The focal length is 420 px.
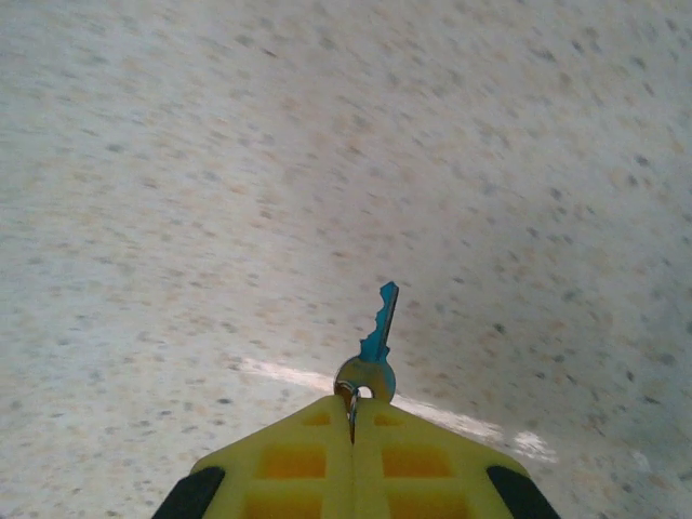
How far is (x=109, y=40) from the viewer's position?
169mm

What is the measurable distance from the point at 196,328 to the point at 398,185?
94mm

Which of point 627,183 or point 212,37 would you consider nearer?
point 627,183

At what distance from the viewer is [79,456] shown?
191 mm

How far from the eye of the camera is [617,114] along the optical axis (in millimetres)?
108

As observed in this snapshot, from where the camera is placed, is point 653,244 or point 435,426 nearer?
point 435,426

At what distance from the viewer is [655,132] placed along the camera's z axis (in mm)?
106

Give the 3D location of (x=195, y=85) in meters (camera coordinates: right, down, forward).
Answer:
(-0.056, -0.066, 0.155)

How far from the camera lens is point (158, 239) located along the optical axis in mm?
166

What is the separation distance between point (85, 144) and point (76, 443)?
134 millimetres

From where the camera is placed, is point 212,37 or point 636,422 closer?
point 636,422

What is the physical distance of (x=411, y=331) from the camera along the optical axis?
0.132 meters

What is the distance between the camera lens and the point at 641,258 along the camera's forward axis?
0.108m

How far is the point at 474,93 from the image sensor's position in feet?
0.396

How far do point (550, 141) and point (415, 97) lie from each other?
0.133ft

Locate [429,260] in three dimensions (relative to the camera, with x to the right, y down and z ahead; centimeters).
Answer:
(2.5, -0.1, 12.8)

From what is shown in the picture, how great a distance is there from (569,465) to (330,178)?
11.0 centimetres
